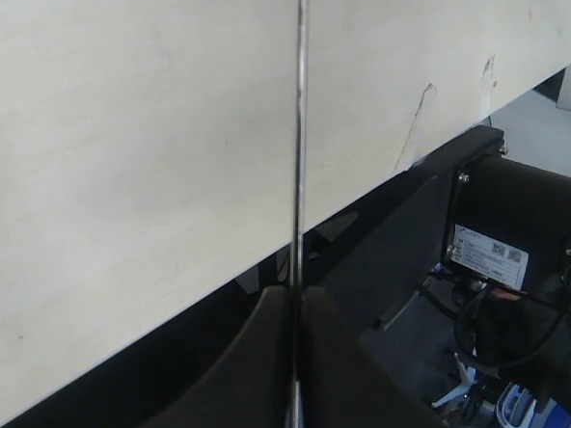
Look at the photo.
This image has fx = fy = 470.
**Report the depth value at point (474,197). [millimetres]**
368

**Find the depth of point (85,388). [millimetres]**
315

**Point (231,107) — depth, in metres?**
0.212

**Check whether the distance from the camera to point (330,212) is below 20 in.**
Yes.

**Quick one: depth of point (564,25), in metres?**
0.512

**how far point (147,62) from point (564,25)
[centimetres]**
51.2

